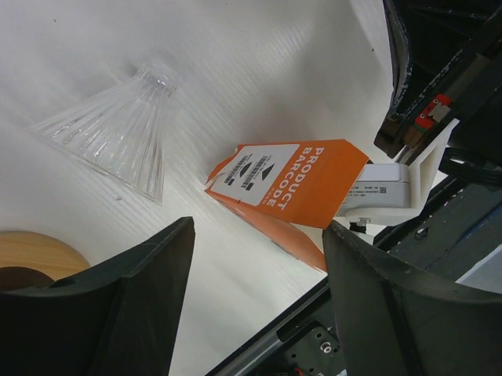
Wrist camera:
how much further forward from the gripper tips to the orange filter box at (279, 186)
In centimeters, please. 2.8 cm
From the jaws, how far left or right is the orange filter box in centimeters? right by 1.2 cm
